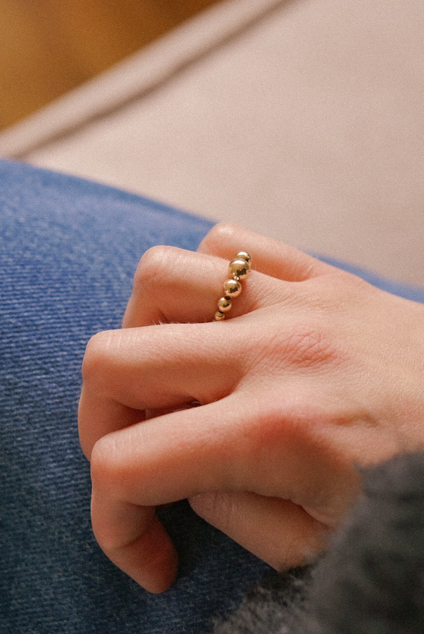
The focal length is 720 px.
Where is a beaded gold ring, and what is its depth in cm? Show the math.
Location: (233, 282)
Edge pixels: (218, 321), (246, 251)
Size in pixels = √((246 - 218)² + (321 - 251)²) = 75 px
Real size ≈ 1.8 cm
Depth = focal length · real size / size in pixels = 720 · 1.8 / 75 = 17.3 cm
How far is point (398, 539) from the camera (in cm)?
12.6
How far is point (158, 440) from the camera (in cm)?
15.3
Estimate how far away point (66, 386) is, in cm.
19.0
